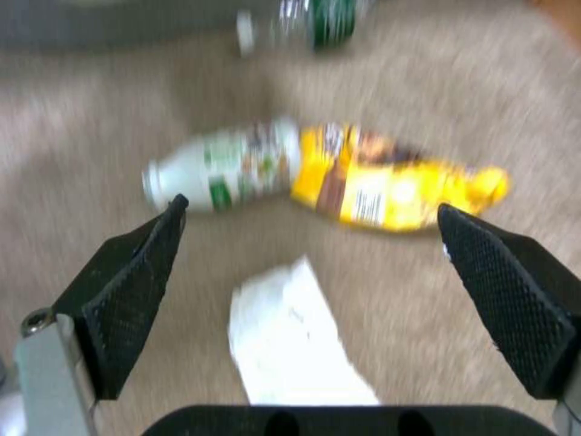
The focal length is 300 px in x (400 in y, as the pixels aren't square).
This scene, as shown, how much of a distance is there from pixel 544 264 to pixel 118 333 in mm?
119

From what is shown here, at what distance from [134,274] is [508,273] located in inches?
4.28

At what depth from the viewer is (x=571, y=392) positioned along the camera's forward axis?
70mm

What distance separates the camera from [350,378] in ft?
0.86

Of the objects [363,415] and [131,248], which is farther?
[131,248]

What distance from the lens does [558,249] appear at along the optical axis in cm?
30.1

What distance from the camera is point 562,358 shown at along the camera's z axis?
0.07m

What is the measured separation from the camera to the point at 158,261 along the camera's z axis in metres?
0.10

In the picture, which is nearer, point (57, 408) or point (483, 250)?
point (57, 408)

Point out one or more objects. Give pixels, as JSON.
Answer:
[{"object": "white bottle", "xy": [221, 172]}, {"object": "bright yellow snack wrapper", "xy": [393, 187]}]

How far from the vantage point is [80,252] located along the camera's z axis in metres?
0.29

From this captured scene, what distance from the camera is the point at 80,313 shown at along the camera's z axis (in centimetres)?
7.0

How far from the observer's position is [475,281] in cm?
10.0

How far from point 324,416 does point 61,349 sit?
0.06 meters

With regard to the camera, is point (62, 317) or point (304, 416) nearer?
point (304, 416)

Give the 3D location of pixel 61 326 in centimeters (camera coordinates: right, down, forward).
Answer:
(-5.3, 1.9, 6.8)

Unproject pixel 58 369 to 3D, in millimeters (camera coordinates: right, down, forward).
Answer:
(-48, 24, 61)
